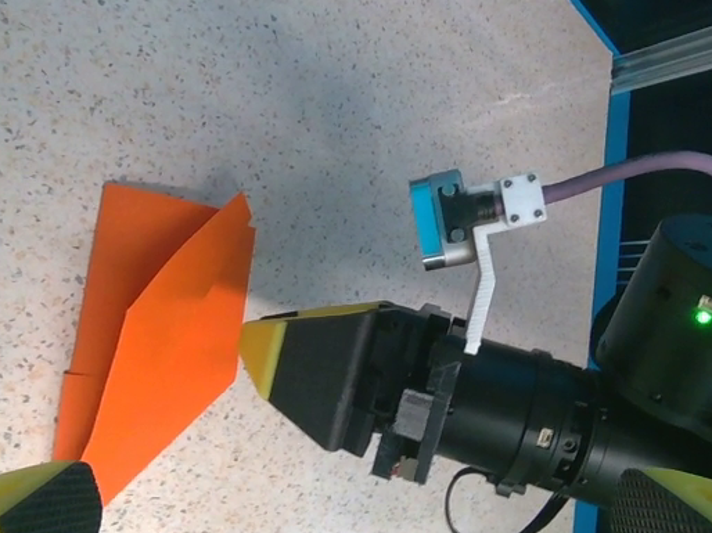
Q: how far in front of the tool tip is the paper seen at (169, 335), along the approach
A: 17.2 centimetres
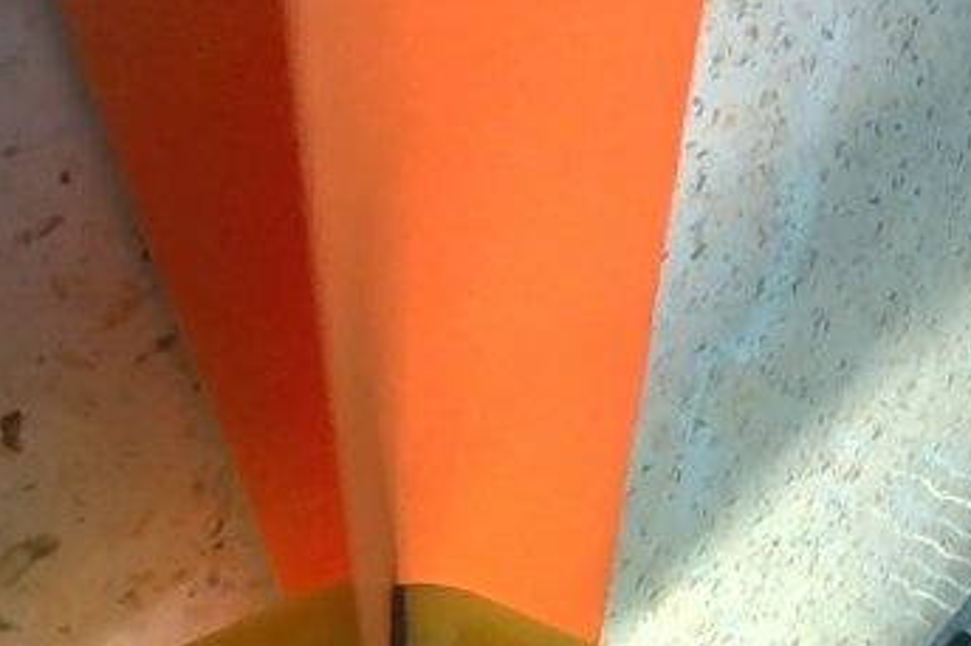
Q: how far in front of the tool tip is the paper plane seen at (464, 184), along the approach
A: 3.1 centimetres
